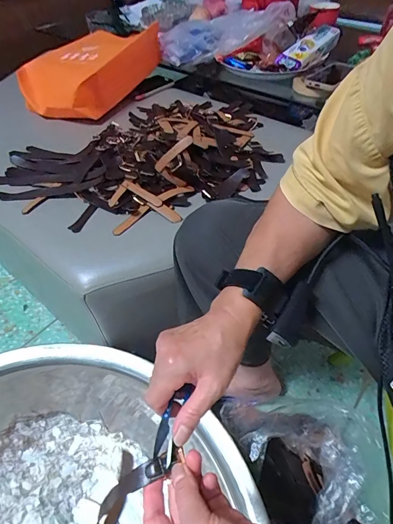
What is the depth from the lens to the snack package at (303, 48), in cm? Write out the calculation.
Opposite edges: (278, 65), (339, 29)
Real span across the line of sight ≈ 18.2 cm
Apparent span = √((339 − 278)² + (65 − 29)²) = 71 px
Focal length ≈ 340 px
Distance from the camera = focal length × real span / apparent span = 340 × 18.2 / 71 = 87.2 cm
